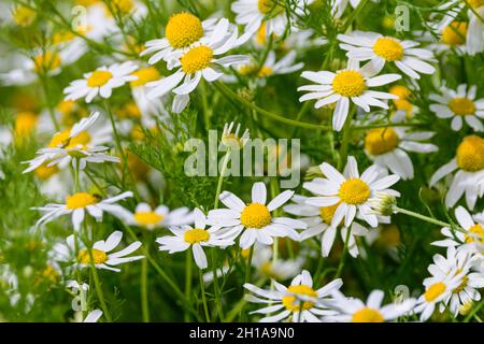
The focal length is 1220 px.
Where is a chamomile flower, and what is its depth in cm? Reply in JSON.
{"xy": [198, 66], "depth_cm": 26.9}
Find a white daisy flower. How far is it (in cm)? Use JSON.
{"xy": [347, 89], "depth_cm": 26.9}
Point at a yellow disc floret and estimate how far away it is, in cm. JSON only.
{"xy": [296, 302], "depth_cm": 25.1}
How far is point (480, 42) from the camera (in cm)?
28.6
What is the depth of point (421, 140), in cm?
30.1
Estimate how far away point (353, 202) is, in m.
0.27
